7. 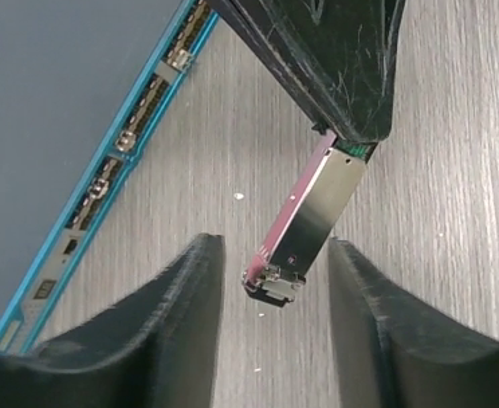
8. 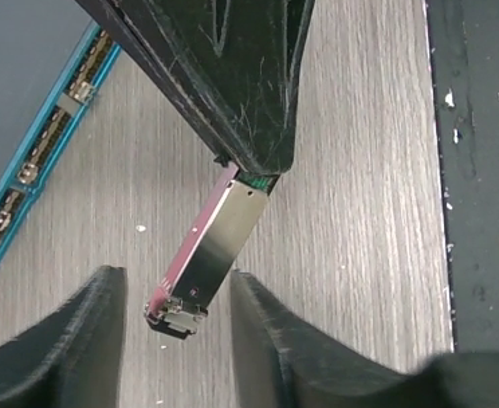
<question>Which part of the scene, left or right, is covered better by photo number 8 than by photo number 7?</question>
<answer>right</answer>
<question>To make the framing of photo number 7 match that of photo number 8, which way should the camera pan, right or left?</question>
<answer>right</answer>
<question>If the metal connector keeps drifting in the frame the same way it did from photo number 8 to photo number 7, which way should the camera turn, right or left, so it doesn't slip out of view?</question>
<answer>right</answer>
